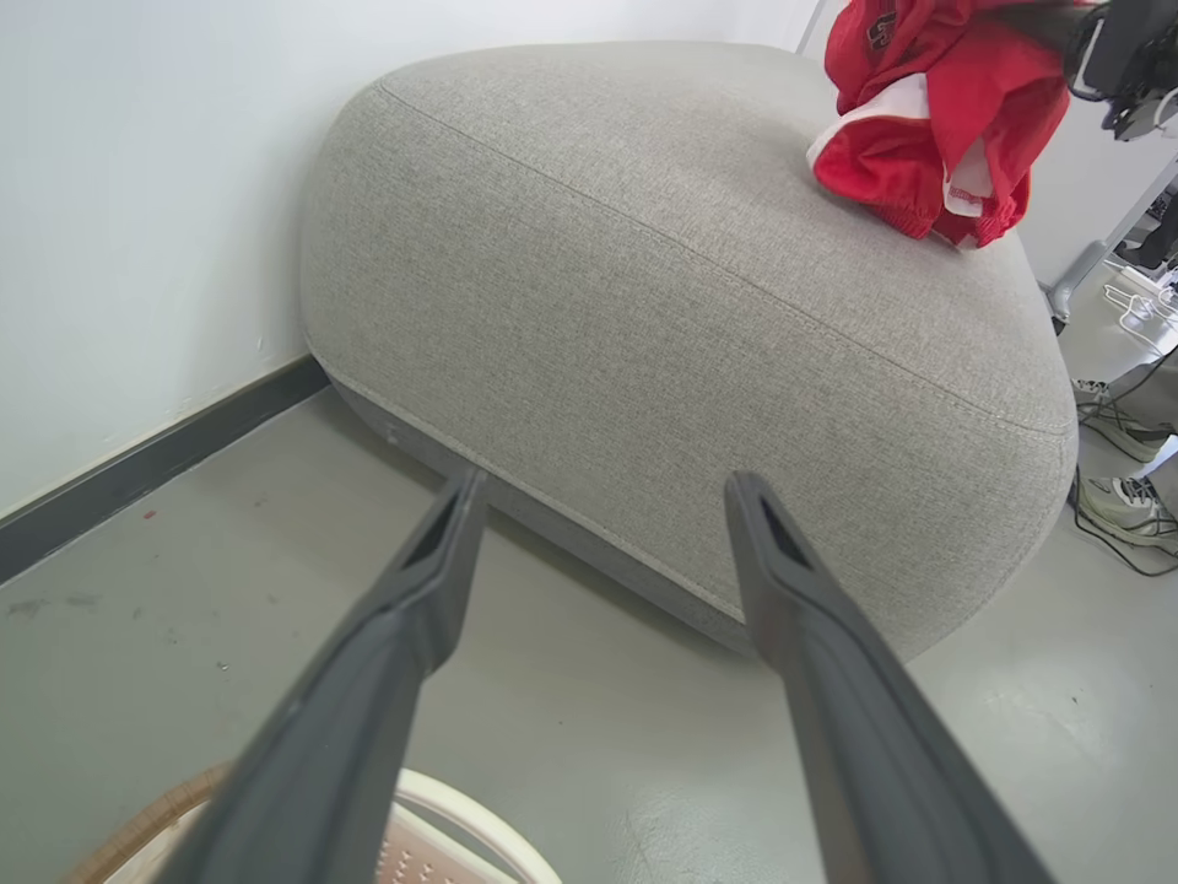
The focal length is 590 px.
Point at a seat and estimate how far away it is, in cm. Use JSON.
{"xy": [676, 306], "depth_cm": 34.8}
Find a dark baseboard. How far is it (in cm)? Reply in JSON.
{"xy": [63, 517], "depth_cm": 40.1}
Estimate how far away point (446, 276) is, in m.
0.38
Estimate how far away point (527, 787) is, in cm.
42.1
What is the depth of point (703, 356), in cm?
35.2
